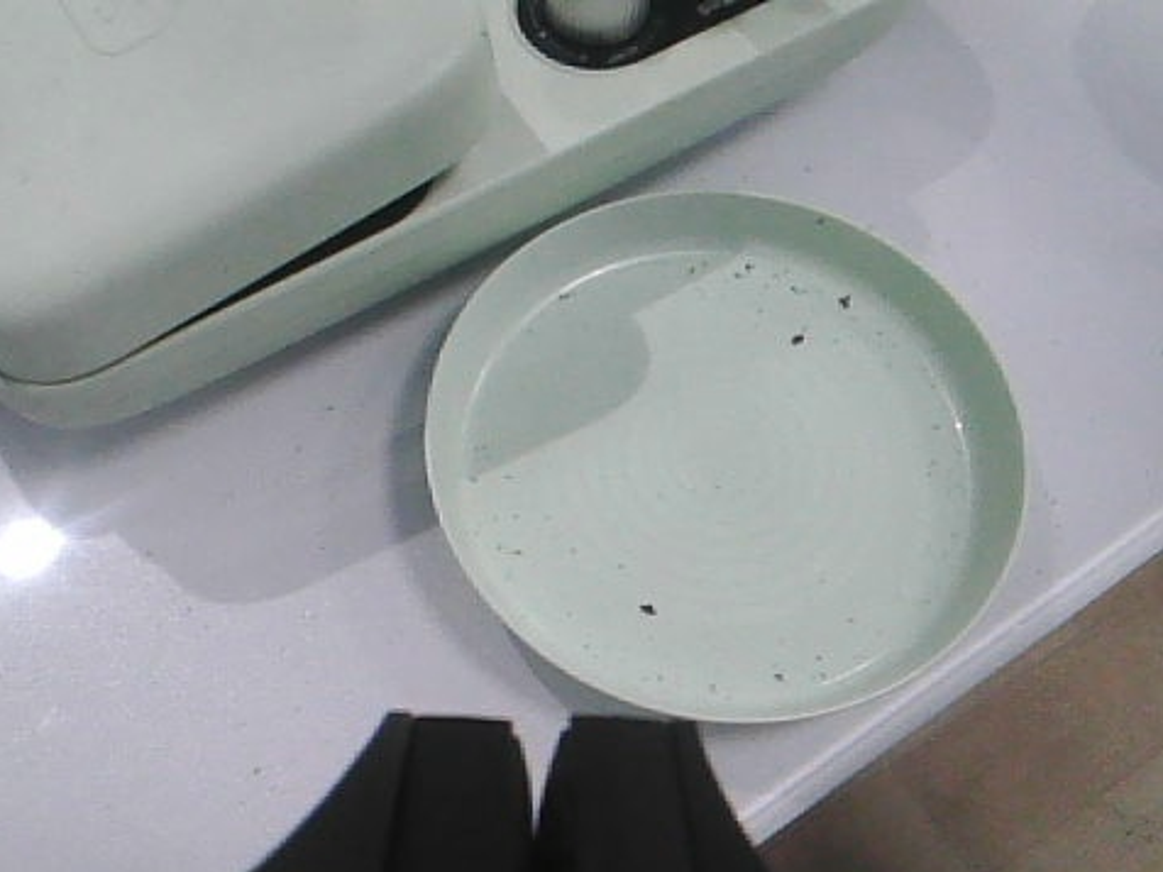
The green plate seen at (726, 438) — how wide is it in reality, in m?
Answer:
About 0.183 meters across.
